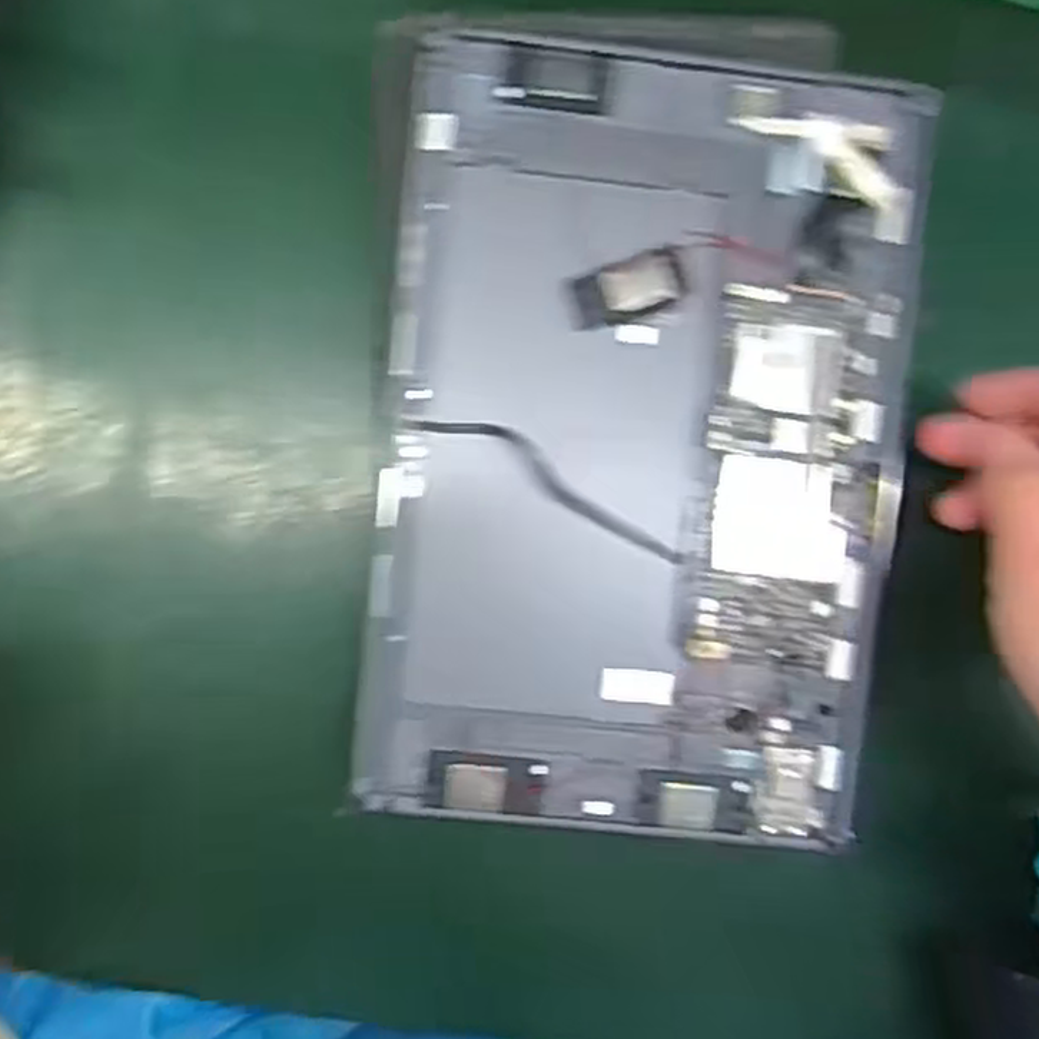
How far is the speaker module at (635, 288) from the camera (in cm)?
34.6
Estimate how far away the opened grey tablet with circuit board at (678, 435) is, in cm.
34.8
